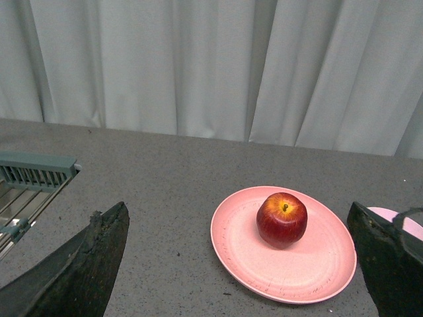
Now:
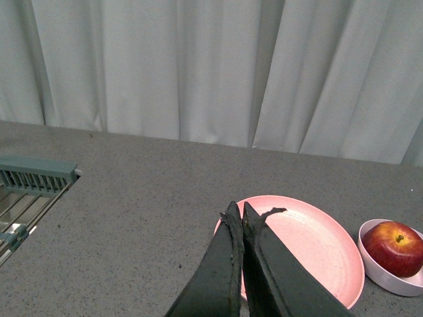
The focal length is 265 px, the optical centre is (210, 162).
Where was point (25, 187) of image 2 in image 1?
[25, 182]
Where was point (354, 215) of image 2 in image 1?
[348, 205]
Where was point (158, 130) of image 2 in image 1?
[156, 126]
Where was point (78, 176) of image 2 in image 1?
[78, 171]
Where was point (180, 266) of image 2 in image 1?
[178, 254]
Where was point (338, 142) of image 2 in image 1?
[333, 135]
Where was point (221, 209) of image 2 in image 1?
[218, 200]
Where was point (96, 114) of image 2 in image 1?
[94, 111]
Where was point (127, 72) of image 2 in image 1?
[124, 68]
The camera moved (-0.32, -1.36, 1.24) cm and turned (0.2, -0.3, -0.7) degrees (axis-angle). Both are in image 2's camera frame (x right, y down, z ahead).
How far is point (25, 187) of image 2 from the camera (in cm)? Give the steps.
Match in image 1: (25, 182)
Lens distortion: small
With the camera's turn undone = (25, 182) rotated by (-0.2, 0.3, 0.7) degrees = (27, 181)
Disparity in y = 181 - 187 = -6 px, too small to triangulate
Depth by eye ≈ 63.7 cm
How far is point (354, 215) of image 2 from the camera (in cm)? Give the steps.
Match in image 1: (348, 205)
Lens distortion: small
With the camera's turn undone = (348, 205) rotated by (-0.2, 0.3, 0.7) degrees = (349, 208)
Disparity in y = 208 - 215 = -7 px, too small to triangulate
Depth by eye ≈ 52.2 cm
